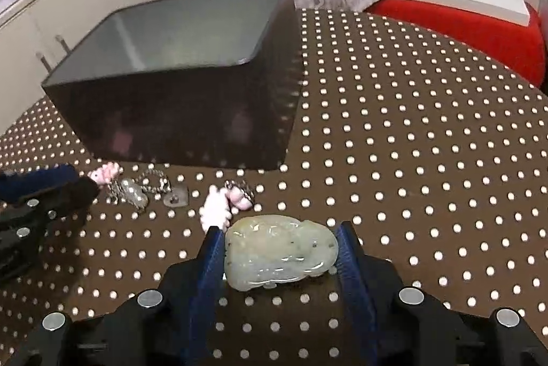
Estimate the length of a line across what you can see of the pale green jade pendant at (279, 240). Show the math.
True size: about 2.6 cm
Opposite edges: (277, 215), (284, 283)
Size in pixels = sqrt((284 - 277)^2 + (283 - 215)^2) = 68 px
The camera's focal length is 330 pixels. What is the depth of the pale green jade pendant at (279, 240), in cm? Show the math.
Depth = focal length * true size / size in pixels = 330 * 2.6 / 68 = 12.6 cm
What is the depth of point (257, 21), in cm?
18.3
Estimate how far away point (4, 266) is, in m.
0.097
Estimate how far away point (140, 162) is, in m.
0.200
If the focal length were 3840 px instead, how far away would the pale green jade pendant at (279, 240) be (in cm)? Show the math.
Depth = focal length * true size / size in pixels = 3840 * 2.6 / 68 = 146.8 cm
